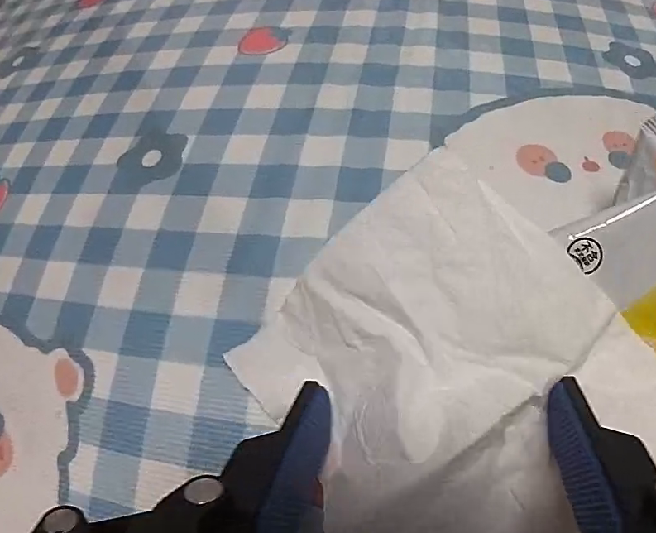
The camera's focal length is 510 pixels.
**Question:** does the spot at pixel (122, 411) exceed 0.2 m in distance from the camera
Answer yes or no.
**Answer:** no

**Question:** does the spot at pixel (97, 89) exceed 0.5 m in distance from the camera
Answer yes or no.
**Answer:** no

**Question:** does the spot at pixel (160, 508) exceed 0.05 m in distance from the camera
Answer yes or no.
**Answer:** yes

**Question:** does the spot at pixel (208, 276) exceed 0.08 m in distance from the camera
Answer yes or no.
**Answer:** yes

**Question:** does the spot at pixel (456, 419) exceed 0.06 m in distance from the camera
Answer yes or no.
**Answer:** yes

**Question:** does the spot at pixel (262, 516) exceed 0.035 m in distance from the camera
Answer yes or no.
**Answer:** yes

